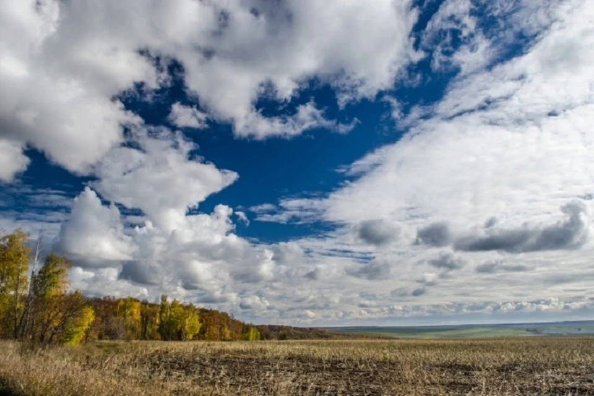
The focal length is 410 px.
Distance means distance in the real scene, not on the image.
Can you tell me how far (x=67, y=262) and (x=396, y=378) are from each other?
36.1m

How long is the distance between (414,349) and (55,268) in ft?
136

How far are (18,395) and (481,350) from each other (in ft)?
149

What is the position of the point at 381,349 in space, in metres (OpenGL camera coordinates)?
(9.98, -17.88, -48.25)

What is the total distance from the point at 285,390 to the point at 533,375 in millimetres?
16690

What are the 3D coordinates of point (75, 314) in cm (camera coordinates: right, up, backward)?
(-1716, -902, -3158)

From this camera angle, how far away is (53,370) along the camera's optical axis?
14188 millimetres

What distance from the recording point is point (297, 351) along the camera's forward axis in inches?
1745

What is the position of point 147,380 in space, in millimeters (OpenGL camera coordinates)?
(-5783, -7052, -15797)

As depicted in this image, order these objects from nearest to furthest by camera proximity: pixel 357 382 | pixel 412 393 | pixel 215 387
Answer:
1. pixel 412 393
2. pixel 215 387
3. pixel 357 382

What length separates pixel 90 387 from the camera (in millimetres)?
11555

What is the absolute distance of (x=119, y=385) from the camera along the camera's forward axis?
492 inches

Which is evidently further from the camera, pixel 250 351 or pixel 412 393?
pixel 250 351

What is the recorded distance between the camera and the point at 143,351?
4103cm

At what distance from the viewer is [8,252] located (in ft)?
131

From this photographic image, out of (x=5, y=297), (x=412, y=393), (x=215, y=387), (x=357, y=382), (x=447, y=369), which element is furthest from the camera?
(x=5, y=297)

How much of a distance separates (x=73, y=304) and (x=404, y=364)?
24.8m

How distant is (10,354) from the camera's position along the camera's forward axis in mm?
19484

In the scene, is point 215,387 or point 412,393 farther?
point 215,387

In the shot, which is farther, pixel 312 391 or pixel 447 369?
pixel 447 369

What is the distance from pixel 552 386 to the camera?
19406mm

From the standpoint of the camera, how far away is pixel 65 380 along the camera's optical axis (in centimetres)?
1268

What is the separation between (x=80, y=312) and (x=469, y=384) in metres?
29.5
